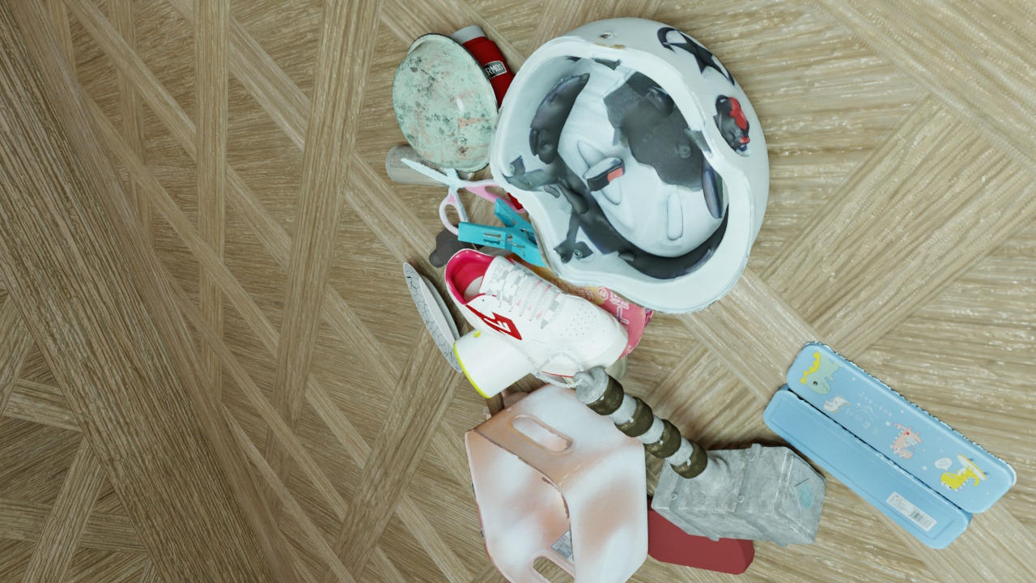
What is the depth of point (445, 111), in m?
0.798
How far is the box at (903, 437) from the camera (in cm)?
71.9
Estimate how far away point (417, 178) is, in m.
0.977
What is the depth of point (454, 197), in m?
0.947
